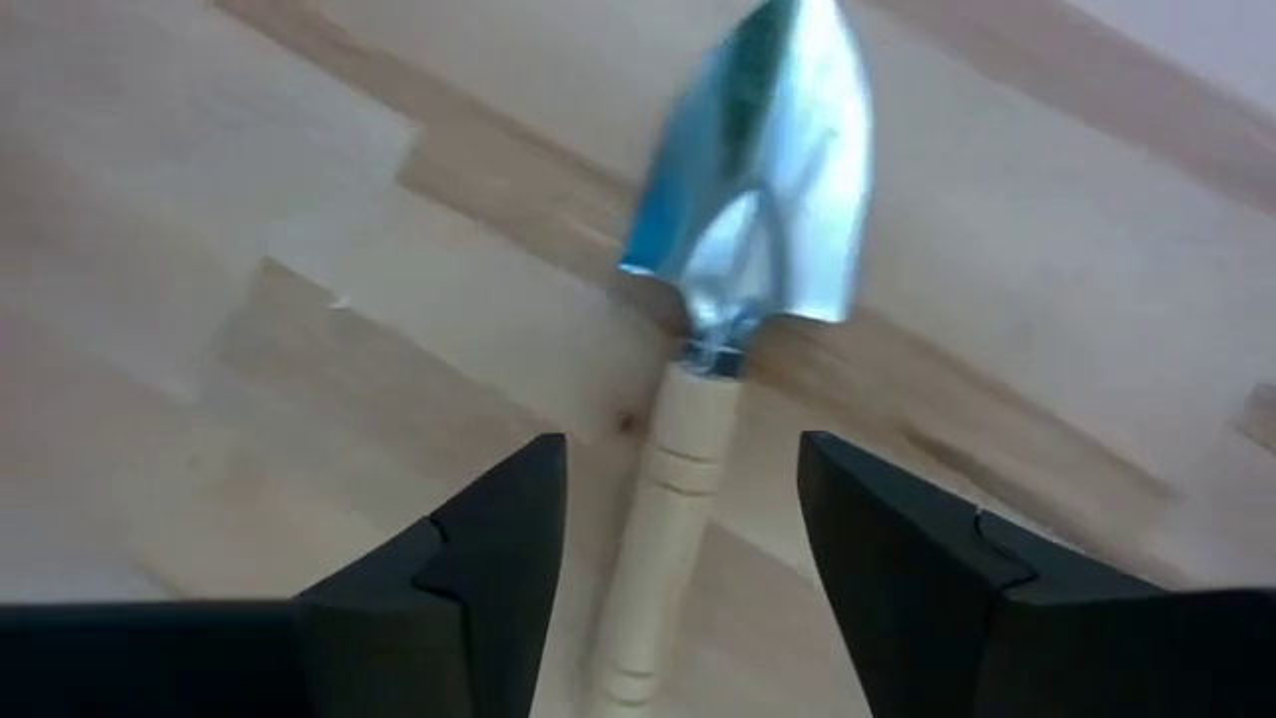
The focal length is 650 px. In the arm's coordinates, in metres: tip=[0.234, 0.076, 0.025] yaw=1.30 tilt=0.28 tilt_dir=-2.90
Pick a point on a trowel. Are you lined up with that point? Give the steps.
Trowel: at (742, 222)
Where the gripper would land: (702, 433)
Gap right in the picture ≈ 0.008 m
Gap up in the picture ≈ 0.043 m
Picture right, in the arm's axes = (cos(yaw), sin(yaw)) = (cos(1.30), sin(1.30)) = (0.267, 0.964)
Picture up, in the arm's axes = (-sin(yaw), cos(yaw)) = (-0.964, 0.267)
Move = gap right × picture right + gap up × picture up = 0.008 × (0.267, 0.964) + 0.043 × (-0.964, 0.267) = (-0.039, 0.019) m
New position = tip + move = (0.234, 0.076) + (-0.039, 0.019) = (0.195, 0.095) m
Length of the move = √((-0.039)² + 0.019²) = 0.043 m
Lined up (within 0.02 m)? 0.043 ≥ 0.02, so no
